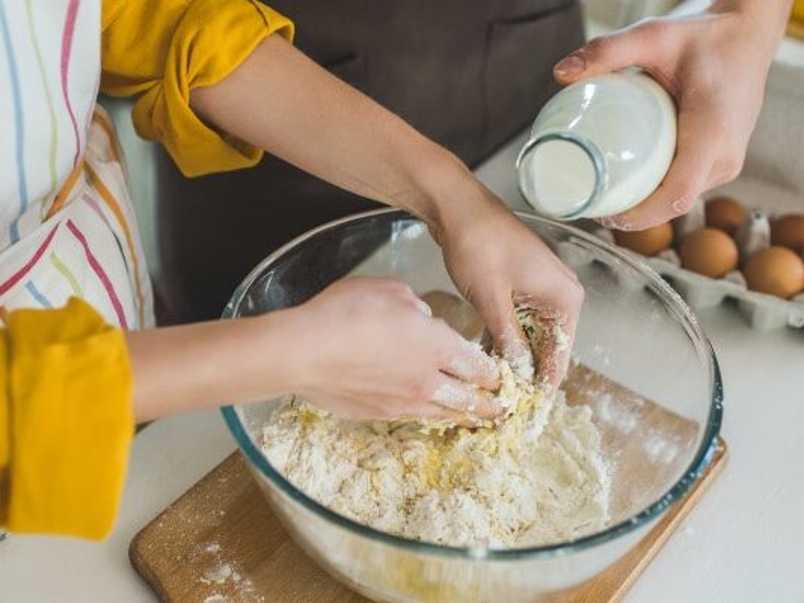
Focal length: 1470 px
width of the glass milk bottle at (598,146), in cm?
It measures about 7.8 centimetres.
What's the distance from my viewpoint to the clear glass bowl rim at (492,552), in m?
I'd say 0.744 metres.
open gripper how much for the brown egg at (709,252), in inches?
Close to 1.7 inches.
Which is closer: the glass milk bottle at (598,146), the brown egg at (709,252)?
The glass milk bottle, by the look of it.
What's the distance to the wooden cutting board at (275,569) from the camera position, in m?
The camera is 0.862 metres from the wooden cutting board at (275,569).
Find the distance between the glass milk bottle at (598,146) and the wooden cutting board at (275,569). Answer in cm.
Close to 30.8 centimetres.
